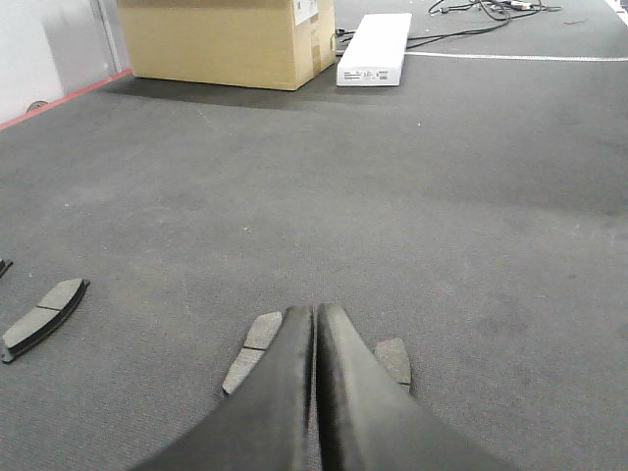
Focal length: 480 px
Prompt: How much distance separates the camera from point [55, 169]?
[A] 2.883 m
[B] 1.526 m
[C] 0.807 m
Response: C

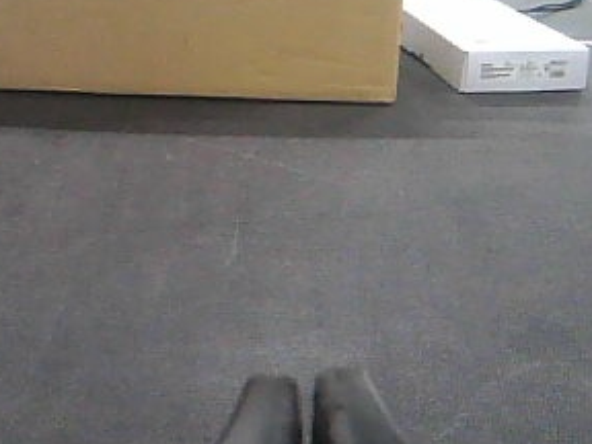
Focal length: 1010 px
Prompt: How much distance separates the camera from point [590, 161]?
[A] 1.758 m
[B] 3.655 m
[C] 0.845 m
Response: C

